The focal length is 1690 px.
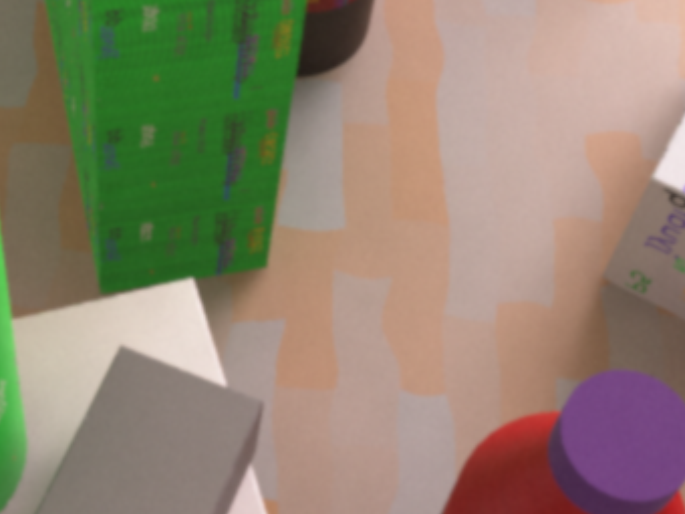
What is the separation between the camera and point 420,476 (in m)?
0.550

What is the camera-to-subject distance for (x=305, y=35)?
597 mm

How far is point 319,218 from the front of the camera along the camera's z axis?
1.943 ft

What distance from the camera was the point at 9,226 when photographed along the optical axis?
57.7cm

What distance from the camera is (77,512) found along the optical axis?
1.288 ft

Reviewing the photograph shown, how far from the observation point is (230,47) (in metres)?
0.459

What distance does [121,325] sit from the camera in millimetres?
454

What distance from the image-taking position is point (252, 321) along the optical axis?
0.570 meters
